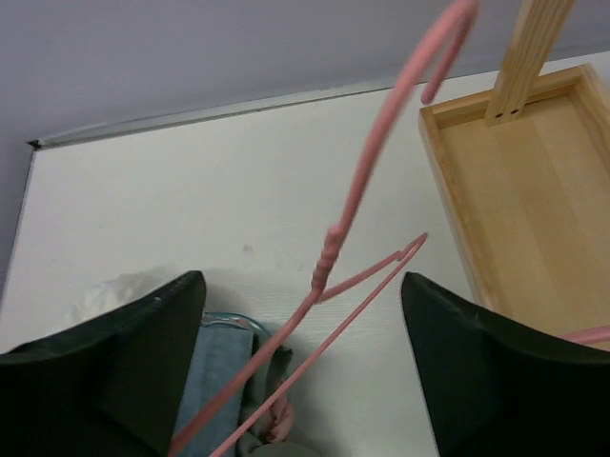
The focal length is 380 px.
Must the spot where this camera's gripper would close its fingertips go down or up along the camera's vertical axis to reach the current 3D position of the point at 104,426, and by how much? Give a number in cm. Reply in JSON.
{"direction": "down", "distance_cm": 2.3}

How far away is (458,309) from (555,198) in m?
0.517

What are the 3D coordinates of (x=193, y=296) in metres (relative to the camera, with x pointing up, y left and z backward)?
(-0.026, 0.040, -0.139)

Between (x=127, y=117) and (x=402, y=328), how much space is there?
2.135ft

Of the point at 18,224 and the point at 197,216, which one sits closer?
the point at 197,216

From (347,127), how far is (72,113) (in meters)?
0.540

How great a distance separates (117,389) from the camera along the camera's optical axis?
3.28 inches

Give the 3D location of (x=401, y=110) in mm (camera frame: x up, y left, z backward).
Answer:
(188, -159, -605)

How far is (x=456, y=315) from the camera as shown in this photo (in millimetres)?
95

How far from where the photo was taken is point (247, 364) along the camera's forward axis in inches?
15.15

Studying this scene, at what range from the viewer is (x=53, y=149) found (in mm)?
777

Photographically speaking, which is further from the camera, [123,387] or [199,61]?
[199,61]

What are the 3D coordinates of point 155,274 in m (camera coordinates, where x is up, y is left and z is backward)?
(-0.079, 0.246, -0.626)

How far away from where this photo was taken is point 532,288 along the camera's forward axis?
1.583 ft

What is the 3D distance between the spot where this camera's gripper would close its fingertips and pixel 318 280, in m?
0.406

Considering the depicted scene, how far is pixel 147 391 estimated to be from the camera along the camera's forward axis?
9.8 centimetres

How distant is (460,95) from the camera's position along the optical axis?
599 mm

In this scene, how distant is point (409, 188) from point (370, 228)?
8.5cm

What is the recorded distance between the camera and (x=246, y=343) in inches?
16.04

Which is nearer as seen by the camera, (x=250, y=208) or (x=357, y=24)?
(x=357, y=24)

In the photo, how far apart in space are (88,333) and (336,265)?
1.601 ft

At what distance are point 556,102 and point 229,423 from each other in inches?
24.20

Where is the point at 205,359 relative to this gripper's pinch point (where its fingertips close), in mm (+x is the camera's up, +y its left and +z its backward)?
(-122, 101, -250)

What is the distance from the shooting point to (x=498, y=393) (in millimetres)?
74

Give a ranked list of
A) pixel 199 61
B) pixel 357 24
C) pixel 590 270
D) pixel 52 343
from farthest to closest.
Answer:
pixel 199 61
pixel 357 24
pixel 590 270
pixel 52 343

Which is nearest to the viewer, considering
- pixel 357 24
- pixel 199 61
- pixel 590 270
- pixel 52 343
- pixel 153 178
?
pixel 52 343

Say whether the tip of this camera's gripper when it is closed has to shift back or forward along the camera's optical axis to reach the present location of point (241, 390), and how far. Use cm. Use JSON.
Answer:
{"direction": "forward", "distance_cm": 22.9}
